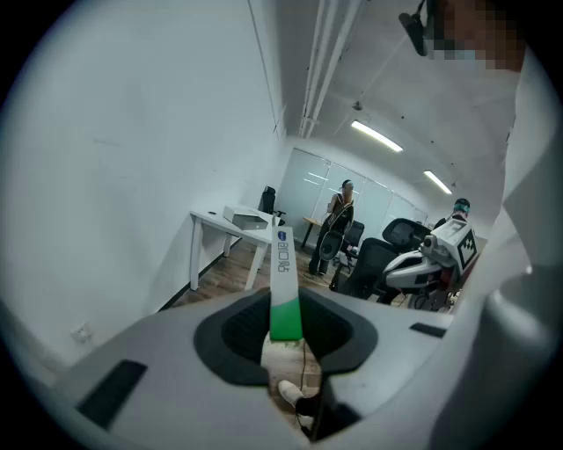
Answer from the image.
How distant is the spot at column 379, row 177 from the spot at column 387, row 174 (m)? Return JSON. -> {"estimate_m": 0.29}
How distant is the spot at column 351, row 157 from the spot at column 249, row 270 (m)? Return JSON. -> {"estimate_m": 3.40}
How distant is the spot at column 336, row 112 from the spot at column 359, row 188 (m)? Return JSON. -> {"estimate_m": 1.87}
Camera-to-spot at column 379, row 177 range (m)? Return JSON. -> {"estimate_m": 2.98}
What's farther from the viewpoint: the spot at column 336, row 112 or the spot at column 359, row 188? Return JSON. -> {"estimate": "spot at column 359, row 188"}
Looking at this photo, is the spot at column 351, row 157 farther from the camera than the spot at column 249, row 270? Return JSON. -> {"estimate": true}
